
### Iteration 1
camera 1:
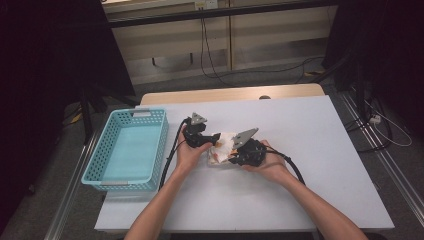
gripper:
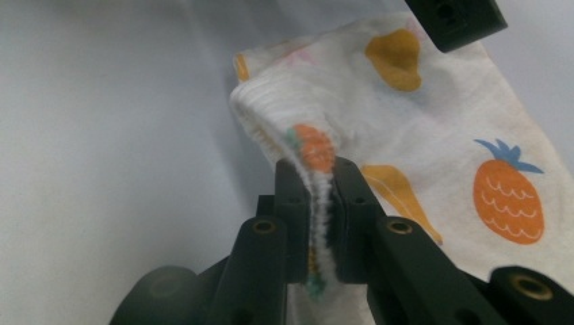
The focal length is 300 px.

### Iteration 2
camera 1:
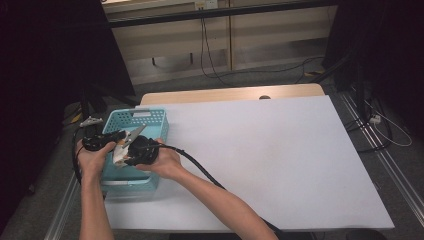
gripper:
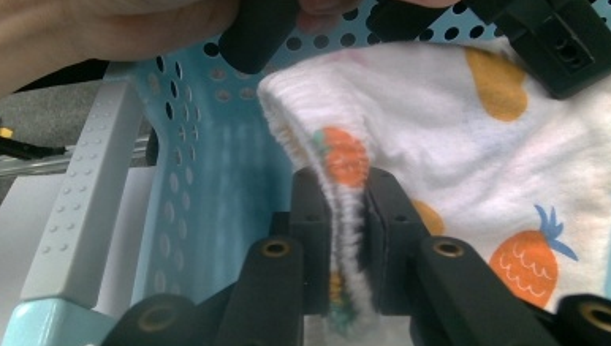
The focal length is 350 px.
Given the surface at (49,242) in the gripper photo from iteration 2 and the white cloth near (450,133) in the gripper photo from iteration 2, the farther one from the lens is the white cloth near (450,133) in the gripper photo from iteration 2.
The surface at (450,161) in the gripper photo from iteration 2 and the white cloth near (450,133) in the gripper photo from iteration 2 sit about 0.010 m from each other.
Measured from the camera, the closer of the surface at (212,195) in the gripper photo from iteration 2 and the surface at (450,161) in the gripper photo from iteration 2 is the surface at (450,161) in the gripper photo from iteration 2.
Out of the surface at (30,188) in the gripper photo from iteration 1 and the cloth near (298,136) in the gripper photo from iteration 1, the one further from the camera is the surface at (30,188) in the gripper photo from iteration 1.
